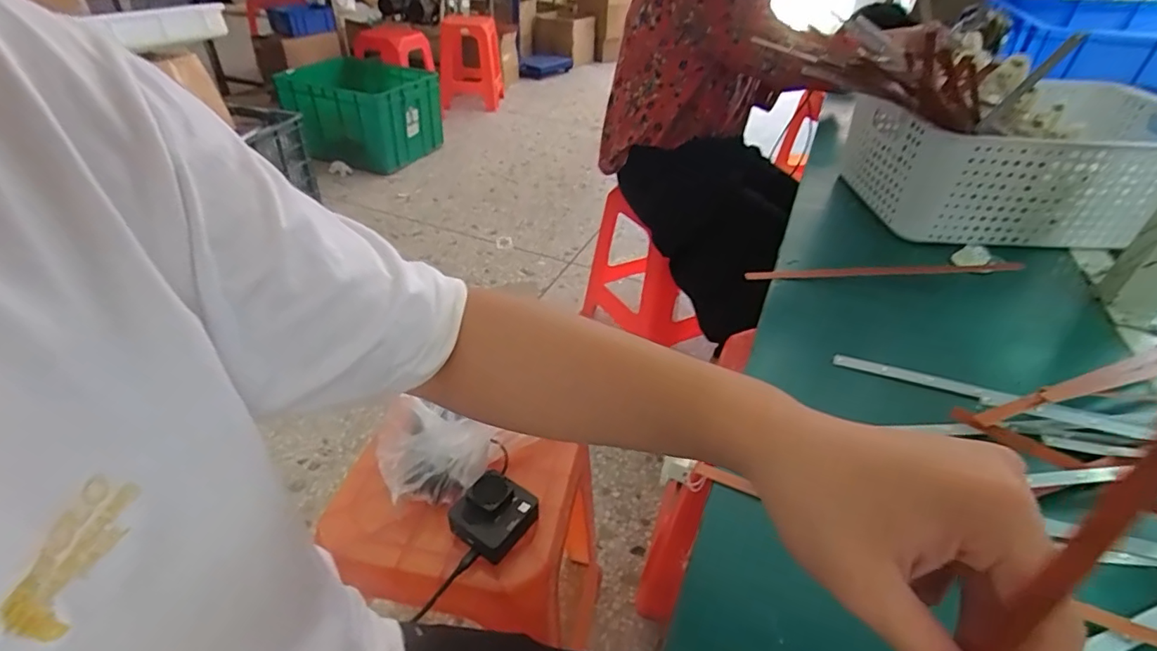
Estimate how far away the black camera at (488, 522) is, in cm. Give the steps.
Endpoints: (519, 485), (467, 544)
True span ~ 8.7 cm
Apparent span = sqrt((519 - 467)**2 + (544 - 485)**2) = 79 px
Focal length ~ 540 px
Depth = focal length * true span / apparent span = 540 * 8.7 / 79 = 59.5 cm
